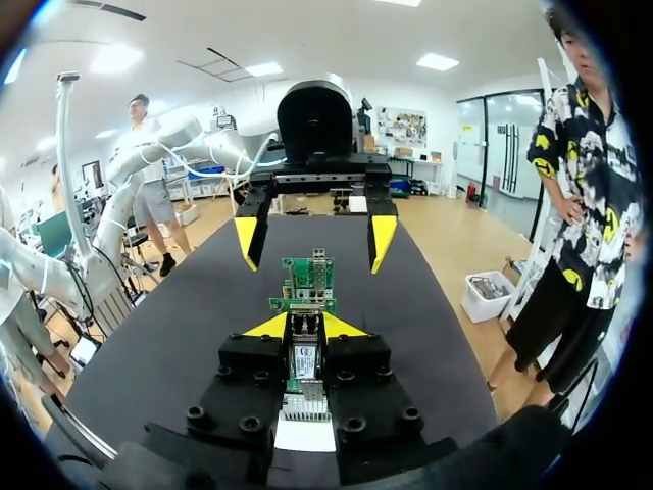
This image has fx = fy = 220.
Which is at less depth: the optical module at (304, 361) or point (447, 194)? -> the optical module at (304, 361)
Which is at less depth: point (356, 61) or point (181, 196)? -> point (356, 61)
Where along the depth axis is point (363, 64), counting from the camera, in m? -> 3.04 m
